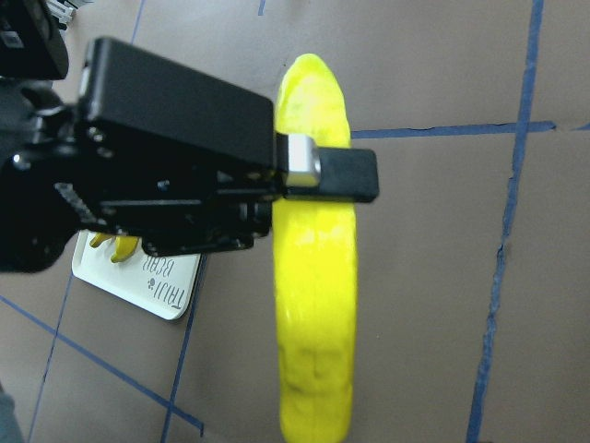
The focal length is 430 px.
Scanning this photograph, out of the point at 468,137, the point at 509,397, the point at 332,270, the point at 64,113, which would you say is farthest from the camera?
the point at 468,137

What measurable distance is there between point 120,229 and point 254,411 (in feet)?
1.30

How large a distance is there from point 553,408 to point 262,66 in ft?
1.80

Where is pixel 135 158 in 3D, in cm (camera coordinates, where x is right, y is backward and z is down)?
(-5.5, -14.6, -2.1)

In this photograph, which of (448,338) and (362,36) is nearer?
(448,338)

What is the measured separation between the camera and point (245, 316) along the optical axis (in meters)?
0.55

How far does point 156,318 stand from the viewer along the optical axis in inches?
26.28

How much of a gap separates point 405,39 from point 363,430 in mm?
428

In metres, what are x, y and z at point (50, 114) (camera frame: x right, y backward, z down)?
(-0.085, -0.148, -0.036)

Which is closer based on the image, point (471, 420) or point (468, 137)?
point (471, 420)

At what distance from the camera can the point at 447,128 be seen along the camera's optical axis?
437 millimetres

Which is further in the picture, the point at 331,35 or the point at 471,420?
the point at 331,35

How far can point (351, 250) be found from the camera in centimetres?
18.4

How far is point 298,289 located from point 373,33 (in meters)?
0.44

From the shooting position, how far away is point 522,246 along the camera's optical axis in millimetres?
371

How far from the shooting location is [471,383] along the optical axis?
1.225 feet

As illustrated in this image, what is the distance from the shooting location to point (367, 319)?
0.45 meters

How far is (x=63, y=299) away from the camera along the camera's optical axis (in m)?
0.87

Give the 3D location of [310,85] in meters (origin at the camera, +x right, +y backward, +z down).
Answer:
(0.006, -0.192, -0.061)

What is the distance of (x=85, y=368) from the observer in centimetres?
76.5

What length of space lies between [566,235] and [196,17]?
0.71 metres

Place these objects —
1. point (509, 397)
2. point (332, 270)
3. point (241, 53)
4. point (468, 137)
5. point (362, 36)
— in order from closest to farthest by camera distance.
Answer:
point (332, 270), point (509, 397), point (468, 137), point (362, 36), point (241, 53)

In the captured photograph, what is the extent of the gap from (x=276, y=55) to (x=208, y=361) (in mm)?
444
